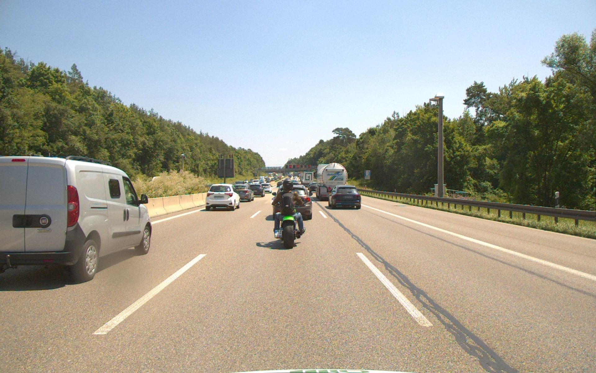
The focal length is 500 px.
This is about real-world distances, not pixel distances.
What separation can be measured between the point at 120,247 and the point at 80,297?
2.65m

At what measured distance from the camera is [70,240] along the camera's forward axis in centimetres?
721

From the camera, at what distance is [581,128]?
41380 millimetres

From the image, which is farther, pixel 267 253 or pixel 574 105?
pixel 574 105

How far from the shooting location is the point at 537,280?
816 cm

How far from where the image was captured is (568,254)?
1139cm

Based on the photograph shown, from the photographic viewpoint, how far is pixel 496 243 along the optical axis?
1329 centimetres

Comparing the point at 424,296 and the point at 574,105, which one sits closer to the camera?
the point at 424,296

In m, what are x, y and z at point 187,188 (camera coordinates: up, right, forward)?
(-0.31, -7.28, 31.51)

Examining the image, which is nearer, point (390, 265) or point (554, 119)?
point (390, 265)

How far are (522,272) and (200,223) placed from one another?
13.5 m

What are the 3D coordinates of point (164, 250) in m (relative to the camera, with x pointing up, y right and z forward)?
(-1.48, -3.23, 11.64)

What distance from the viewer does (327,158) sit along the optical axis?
45.9 metres

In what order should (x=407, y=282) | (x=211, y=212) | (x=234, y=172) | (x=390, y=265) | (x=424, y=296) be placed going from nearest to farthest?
1. (x=424, y=296)
2. (x=407, y=282)
3. (x=390, y=265)
4. (x=211, y=212)
5. (x=234, y=172)

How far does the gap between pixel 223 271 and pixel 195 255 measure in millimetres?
2154

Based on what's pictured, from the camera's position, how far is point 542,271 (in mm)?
9055

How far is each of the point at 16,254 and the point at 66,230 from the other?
0.70 meters

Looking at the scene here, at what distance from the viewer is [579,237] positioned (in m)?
15.3

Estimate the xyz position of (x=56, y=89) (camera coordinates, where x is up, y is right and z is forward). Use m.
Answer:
(14.00, -38.58, 78.52)

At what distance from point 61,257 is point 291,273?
3.69 metres

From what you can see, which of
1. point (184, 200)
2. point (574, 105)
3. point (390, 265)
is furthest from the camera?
point (574, 105)

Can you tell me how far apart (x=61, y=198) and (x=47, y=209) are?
0.96 feet

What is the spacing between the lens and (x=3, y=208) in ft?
22.8
